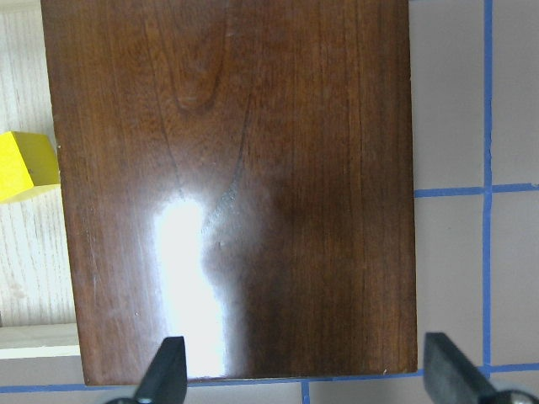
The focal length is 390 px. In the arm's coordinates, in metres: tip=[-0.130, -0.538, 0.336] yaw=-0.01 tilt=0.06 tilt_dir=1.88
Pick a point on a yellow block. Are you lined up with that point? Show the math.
Yellow block: pixel (29, 163)
Spot straight below the gripper: (293, 270)
Error right in the image ≈ -0.222 m
Error up in the image ≈ 0.086 m
Image right, in the arm's axes = (cos(yaw), sin(yaw)) = (cos(-0.01), sin(-0.01)) = (1.000, -0.010)
Image up, in the arm's axes = (-sin(yaw), cos(yaw)) = (0.010, 1.000)
Move = error right × image right + error up × image up = -0.222 × (1.000, -0.010) + 0.086 × (0.010, 1.000) = (-0.221, 0.088) m
Goal = tip + move = (-0.130, -0.538) + (-0.221, 0.088) = (-0.351, -0.450) m
Length of the move = √((-0.221)² + 0.088²) = 0.238 m
Lined up (within 0.02 m)? 0.238 ≥ 0.02, so no
